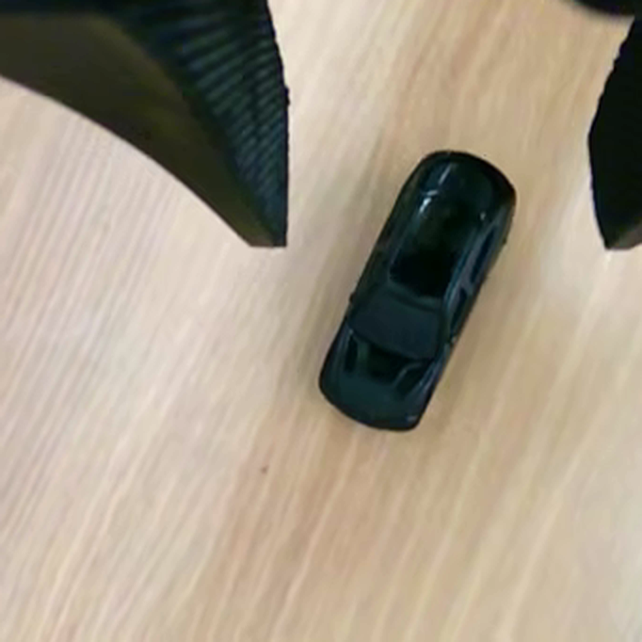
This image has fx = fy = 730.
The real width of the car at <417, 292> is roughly 1.2 inches.
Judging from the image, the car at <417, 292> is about 2.9 inches long.
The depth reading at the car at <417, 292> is 7.2 inches.
